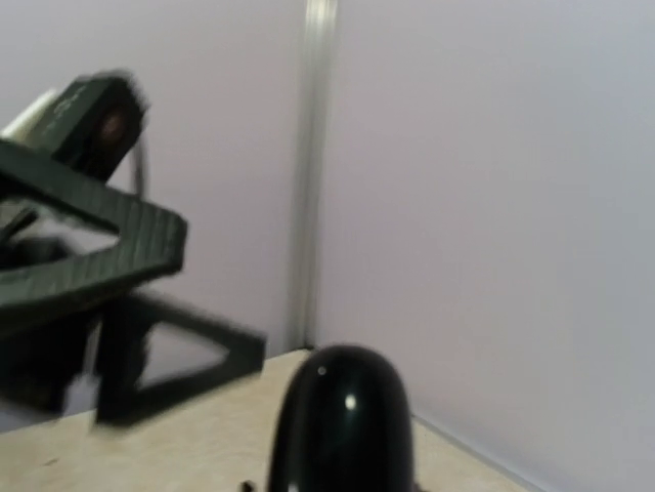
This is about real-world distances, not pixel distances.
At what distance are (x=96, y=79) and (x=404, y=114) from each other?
0.608 meters

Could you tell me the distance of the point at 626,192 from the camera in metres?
0.532

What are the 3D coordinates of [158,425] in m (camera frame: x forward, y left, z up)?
(0.686, 0.228, -0.249)

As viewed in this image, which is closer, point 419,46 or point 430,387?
point 419,46

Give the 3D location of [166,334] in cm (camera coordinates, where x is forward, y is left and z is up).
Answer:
(80.9, 24.9, -14.1)

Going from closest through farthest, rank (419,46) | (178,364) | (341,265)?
(419,46) → (178,364) → (341,265)

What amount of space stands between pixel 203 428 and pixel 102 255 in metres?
0.636

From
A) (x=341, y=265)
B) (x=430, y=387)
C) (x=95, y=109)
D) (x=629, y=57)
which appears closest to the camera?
(x=95, y=109)

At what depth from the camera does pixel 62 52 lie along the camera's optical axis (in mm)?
589

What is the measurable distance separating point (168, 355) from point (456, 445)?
47.0cm

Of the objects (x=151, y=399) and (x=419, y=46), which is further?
(x=419, y=46)

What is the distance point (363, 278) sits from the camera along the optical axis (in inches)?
34.22

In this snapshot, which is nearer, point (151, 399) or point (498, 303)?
point (151, 399)

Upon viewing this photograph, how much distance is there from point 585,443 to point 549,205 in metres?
0.305

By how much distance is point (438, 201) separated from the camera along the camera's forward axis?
2.402ft

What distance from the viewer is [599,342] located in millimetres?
575

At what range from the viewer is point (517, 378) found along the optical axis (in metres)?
0.668

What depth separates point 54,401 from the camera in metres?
0.201

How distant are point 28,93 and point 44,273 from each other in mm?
577

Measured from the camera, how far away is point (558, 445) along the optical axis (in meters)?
0.627

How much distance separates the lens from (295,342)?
0.992 metres

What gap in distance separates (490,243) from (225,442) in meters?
0.443

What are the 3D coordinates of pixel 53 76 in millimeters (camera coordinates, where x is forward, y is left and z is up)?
(589, 334, 211)
